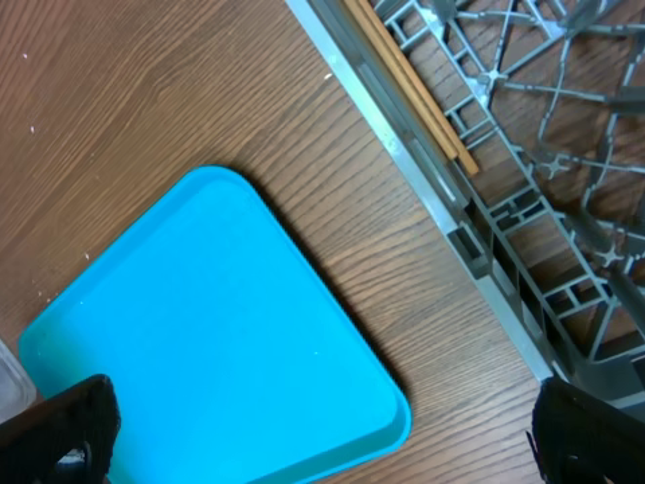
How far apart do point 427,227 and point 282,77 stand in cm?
16.2

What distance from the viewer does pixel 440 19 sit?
0.892ft

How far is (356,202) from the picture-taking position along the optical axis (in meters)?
0.35

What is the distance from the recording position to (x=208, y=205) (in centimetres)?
39.2

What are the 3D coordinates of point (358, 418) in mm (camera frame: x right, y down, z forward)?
(33, 165, 406)

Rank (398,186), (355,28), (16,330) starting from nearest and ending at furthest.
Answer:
(355,28) < (398,186) < (16,330)

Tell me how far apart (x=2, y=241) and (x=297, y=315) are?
0.37 m

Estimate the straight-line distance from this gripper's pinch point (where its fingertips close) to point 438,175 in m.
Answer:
0.18

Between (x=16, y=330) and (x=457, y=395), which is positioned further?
(x=16, y=330)

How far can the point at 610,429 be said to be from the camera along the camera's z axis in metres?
0.07

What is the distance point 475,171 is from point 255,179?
0.18 m

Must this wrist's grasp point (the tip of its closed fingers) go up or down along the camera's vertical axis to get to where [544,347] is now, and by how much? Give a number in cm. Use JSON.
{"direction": "down", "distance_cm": 2.3}

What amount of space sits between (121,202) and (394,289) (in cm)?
27.7

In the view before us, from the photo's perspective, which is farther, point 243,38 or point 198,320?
point 198,320

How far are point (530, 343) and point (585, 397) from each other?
0.533 ft

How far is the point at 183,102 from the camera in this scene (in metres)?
0.37

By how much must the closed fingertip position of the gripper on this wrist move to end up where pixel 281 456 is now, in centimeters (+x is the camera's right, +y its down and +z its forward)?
(-4.3, 18.8, 35.7)

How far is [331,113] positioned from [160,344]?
30.4 cm

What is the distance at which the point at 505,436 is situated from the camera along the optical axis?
1.192ft

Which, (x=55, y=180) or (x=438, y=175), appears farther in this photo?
(x=55, y=180)

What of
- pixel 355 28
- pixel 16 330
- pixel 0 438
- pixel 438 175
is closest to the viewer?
pixel 0 438

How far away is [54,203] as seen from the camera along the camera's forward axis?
460 mm

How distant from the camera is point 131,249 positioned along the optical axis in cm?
43.6

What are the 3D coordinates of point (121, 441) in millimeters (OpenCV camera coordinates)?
(-247, 246, 535)

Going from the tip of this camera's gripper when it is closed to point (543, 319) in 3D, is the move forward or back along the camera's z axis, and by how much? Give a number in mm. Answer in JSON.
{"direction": "forward", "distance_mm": 189}

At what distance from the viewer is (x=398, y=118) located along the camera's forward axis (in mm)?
241

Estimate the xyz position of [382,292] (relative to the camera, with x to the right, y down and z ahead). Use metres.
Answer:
(0.050, 0.042, 0.363)
